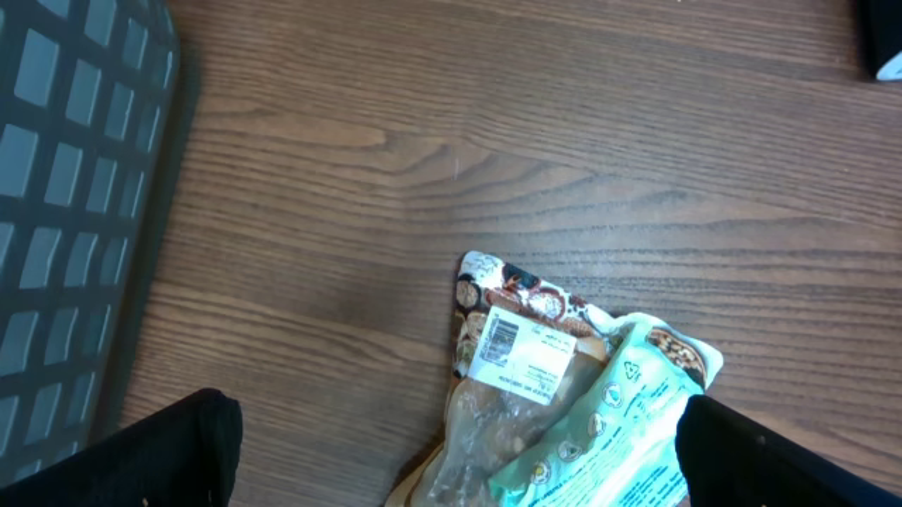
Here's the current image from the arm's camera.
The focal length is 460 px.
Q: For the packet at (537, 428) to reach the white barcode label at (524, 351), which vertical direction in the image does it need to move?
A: Up.
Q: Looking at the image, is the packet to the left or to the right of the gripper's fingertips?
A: Right.
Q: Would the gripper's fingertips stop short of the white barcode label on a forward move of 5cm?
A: Yes.
